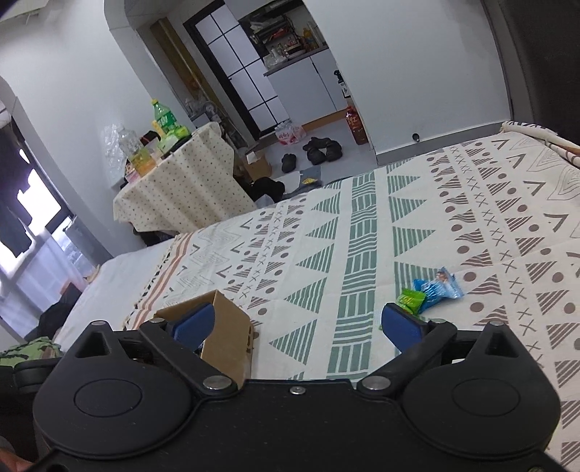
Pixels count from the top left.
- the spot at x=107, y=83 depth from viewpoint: 51.7 inches.
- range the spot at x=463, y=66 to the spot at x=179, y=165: 57.5 inches.
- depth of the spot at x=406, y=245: 15.6 inches.
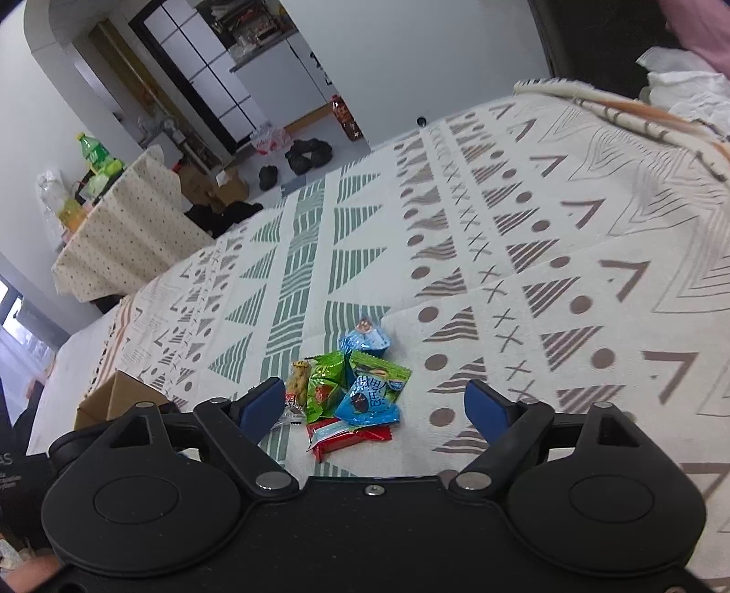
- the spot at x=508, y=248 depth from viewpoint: 11.0 inches.
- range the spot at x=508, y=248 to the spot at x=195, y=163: 122.9 inches.
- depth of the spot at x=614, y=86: 12.6 inches.
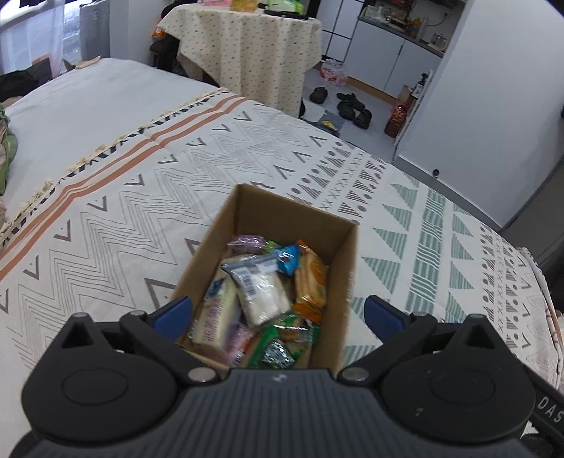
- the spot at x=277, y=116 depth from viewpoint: 25.2 inches.
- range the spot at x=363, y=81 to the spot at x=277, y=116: 86.7 inches.
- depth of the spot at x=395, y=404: 1.8 inches.
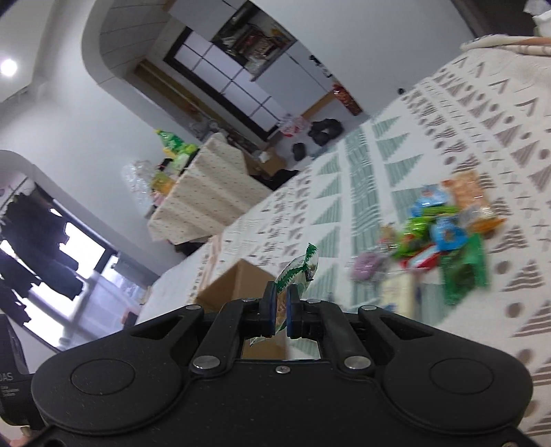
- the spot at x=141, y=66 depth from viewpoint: 102.8 inches.
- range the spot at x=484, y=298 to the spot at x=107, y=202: 81.4 inches.
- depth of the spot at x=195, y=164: 39.2 inches.
